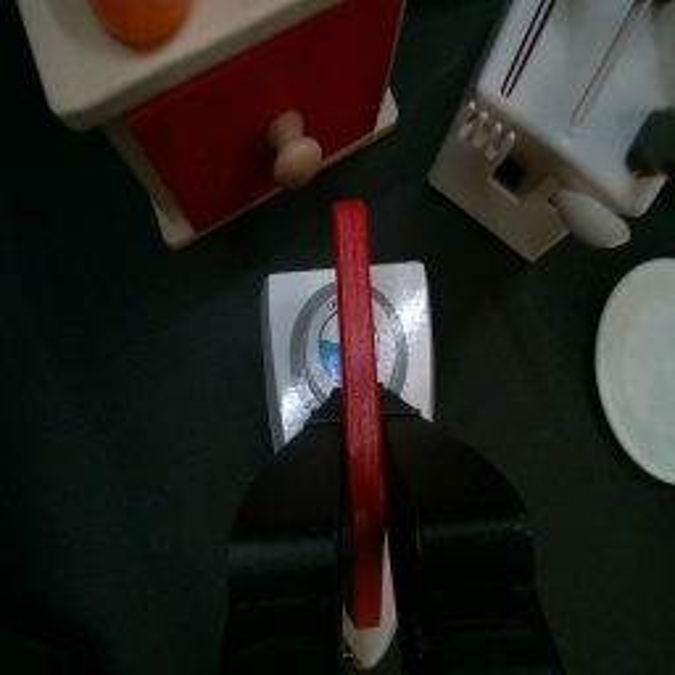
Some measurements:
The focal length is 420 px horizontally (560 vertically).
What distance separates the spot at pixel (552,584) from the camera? About 210 mm
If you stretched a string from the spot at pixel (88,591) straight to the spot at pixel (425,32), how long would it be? About 296 mm
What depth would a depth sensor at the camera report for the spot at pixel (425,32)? About 247 mm
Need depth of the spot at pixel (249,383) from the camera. About 218 mm
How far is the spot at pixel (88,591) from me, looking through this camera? About 204 mm
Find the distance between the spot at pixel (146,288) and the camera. About 223 mm
